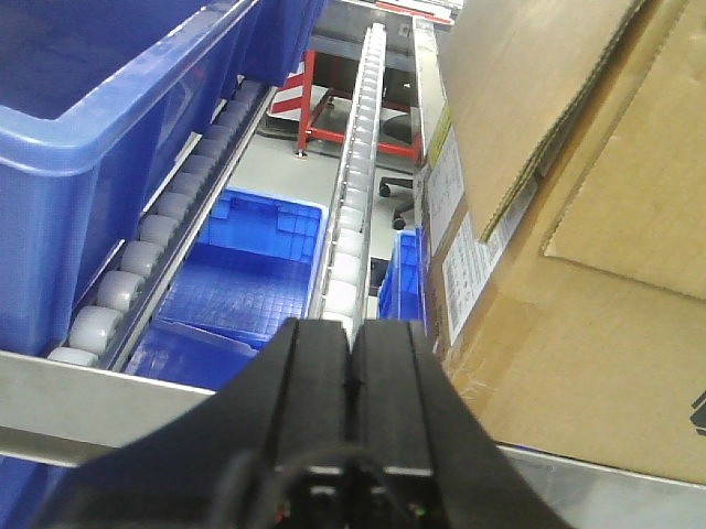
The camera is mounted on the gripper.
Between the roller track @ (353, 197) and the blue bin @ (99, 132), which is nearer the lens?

The blue bin.

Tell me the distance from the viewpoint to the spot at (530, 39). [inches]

11.3 inches.

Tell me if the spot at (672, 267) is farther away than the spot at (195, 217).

Nope.

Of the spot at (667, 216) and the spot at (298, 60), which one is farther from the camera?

The spot at (298, 60).

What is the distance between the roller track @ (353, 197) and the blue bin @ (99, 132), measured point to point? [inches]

12.6 inches.

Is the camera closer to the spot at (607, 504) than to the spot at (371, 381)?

Nope.

